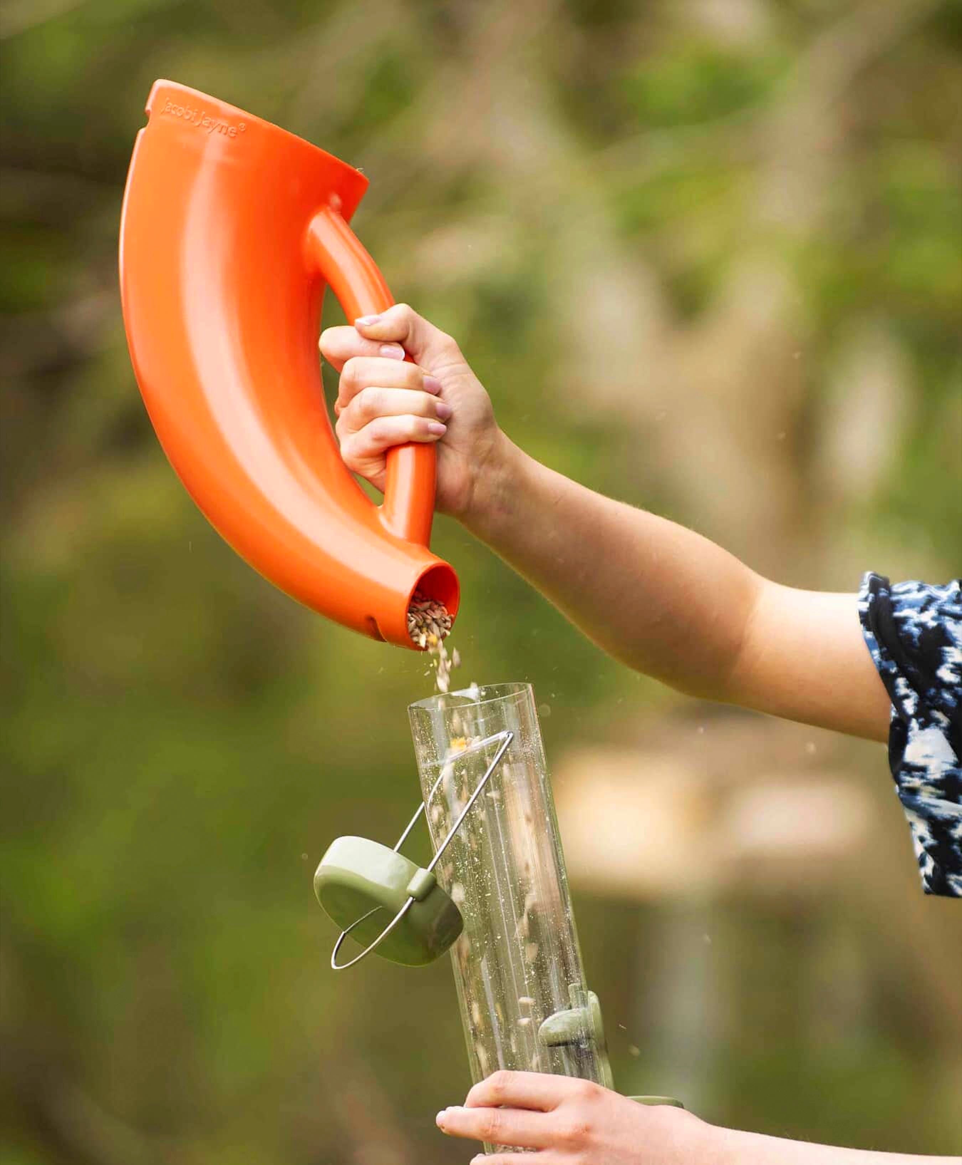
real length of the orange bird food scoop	306mm
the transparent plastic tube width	58mm
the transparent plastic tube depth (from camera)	1012mm
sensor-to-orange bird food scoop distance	1029mm
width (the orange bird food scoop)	136mm
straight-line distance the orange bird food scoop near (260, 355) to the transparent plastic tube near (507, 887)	301mm
